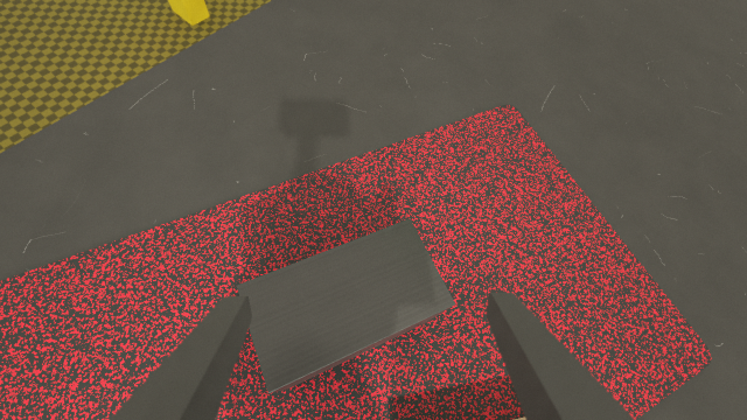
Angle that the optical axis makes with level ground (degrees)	64
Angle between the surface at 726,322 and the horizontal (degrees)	0
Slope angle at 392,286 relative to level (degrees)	0
